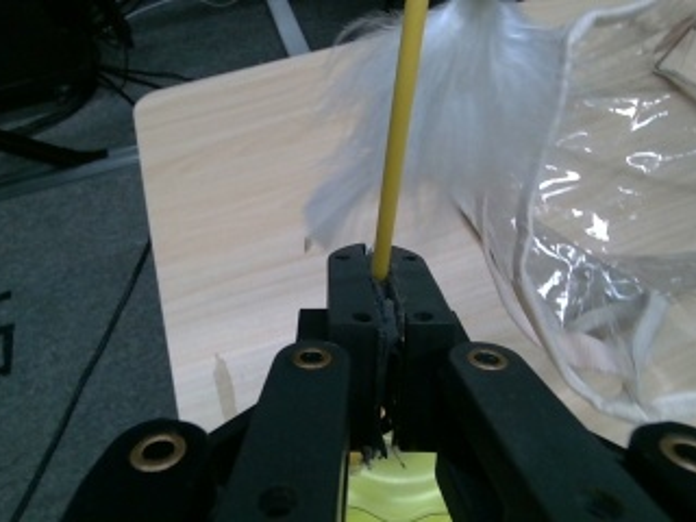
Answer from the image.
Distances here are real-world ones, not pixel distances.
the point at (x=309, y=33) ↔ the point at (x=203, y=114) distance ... 1249 mm
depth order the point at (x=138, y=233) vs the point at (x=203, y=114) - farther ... the point at (x=138, y=233)
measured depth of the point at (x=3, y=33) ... 1170 mm
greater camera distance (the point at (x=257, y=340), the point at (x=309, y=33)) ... the point at (x=309, y=33)
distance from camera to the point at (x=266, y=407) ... 62 mm
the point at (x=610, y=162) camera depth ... 383 mm
